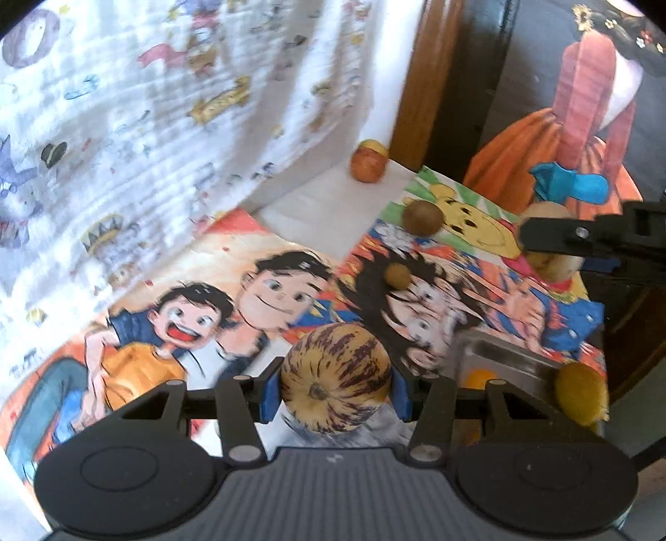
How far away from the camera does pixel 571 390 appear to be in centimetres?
21.6

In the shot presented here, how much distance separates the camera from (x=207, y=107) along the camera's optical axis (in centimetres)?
19.7

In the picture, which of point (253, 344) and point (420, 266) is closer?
point (253, 344)

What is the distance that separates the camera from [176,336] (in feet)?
0.777

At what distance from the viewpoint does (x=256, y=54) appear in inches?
8.05

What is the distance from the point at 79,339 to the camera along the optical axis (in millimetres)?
199

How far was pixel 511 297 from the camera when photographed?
351 mm

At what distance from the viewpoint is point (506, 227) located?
50.4cm

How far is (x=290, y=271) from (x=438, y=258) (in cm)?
19.4

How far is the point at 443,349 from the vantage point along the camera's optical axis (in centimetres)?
28.0

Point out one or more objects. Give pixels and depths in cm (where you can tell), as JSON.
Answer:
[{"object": "orange-red fruit", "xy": [366, 167], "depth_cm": 49.2}, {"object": "wooden post", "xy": [425, 83], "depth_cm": 47.1}, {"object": "white patterned cloth", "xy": [146, 125], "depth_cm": 15.6}, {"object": "orange fruit", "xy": [481, 379]}, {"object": "small tan fruit", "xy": [398, 275], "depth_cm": 31.9}, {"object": "brown kiwi", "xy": [423, 217], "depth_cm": 38.9}]

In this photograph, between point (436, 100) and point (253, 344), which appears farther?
point (436, 100)

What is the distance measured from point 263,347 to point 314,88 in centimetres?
30.0

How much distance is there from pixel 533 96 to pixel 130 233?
2.755 ft

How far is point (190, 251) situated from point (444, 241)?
330 millimetres

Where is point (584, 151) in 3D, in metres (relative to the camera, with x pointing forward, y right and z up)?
(0.541, 0.641, 0.352)

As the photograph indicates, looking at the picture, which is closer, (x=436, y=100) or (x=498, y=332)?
(x=498, y=332)

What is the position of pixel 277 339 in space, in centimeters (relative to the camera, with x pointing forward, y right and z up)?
(24.1, -4.6, -4.1)
